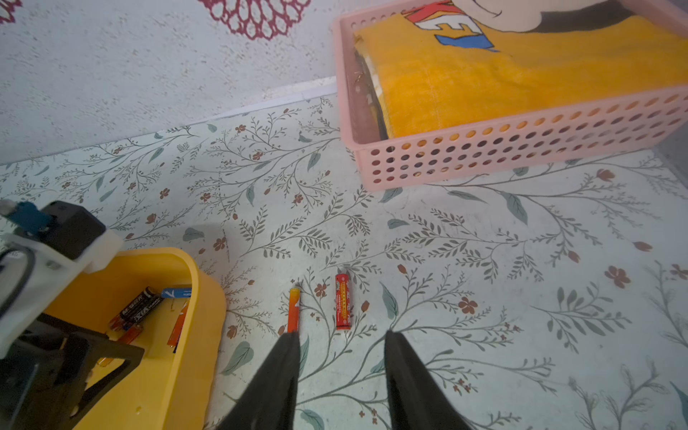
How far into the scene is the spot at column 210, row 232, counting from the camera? 311 millimeters
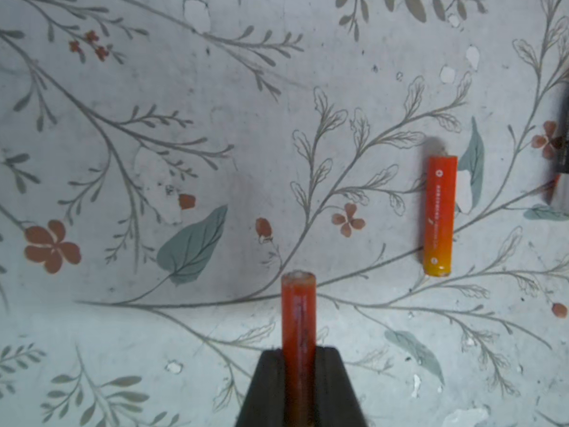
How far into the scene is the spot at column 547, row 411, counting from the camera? 140 millimeters
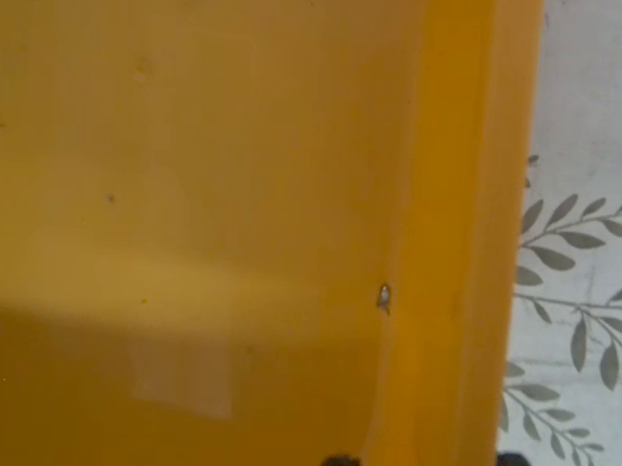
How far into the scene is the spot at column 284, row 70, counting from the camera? 130 millimeters
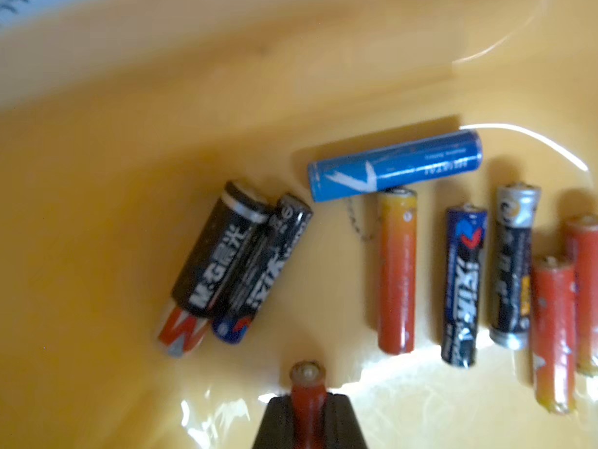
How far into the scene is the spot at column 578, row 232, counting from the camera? 79 millimeters
